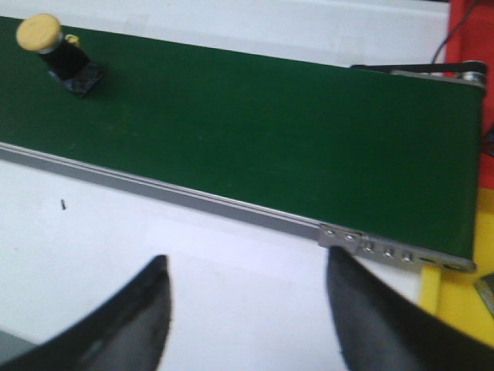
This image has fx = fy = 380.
Question: how far left right up down to get on the yellow button at x=38, y=31
Give it in centimeters. Just the number. Positive means right and down.
Answer: [-17.9, -7.3]

Question: pointing at the yellow tray at x=450, y=297: required horizontal and vertical move
Give it in centimeters. Just the number. Positive means right and down.
Answer: [+17.3, +13.9]

Question: How far forward of the tool tip is the yellow button at x=38, y=31, along the tool axis? Give it in centimeters. Just the number.
Answer: 25.8

